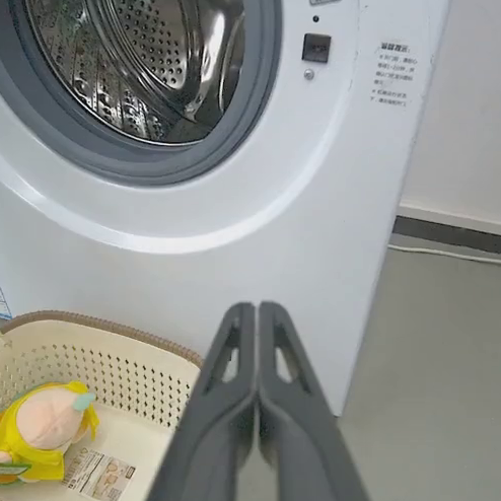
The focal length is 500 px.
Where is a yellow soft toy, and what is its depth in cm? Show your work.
Pixel: (47, 421)
Endpoints: (32, 389), (38, 479)
Apparent size = √((38 - 32)² + (479 - 389)²) = 90 px
Actual size ≈ 9.9 cm
Depth = focal length × actual size / apparent size = 500 × 9.9 / 90 = 55.0 cm
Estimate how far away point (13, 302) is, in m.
0.754
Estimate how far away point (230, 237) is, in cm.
54.9
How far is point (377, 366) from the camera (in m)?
0.792
